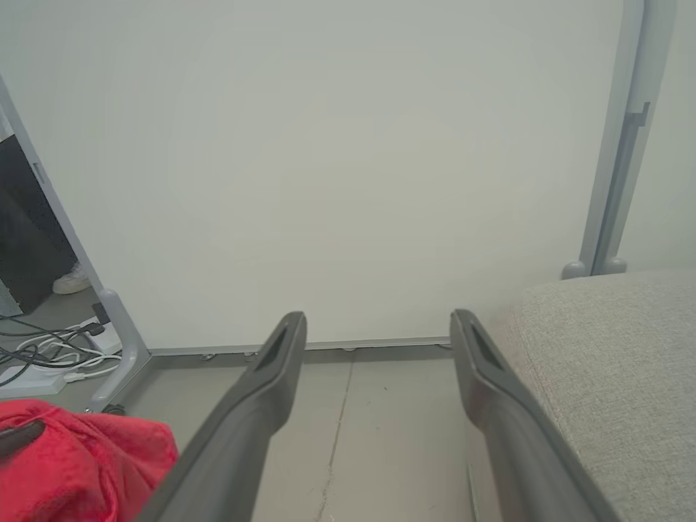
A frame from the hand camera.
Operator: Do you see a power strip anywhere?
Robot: yes
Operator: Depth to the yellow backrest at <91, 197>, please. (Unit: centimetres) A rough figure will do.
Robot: no yellow backrest visible
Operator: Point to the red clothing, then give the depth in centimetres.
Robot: <84, 464>, 22 centimeters
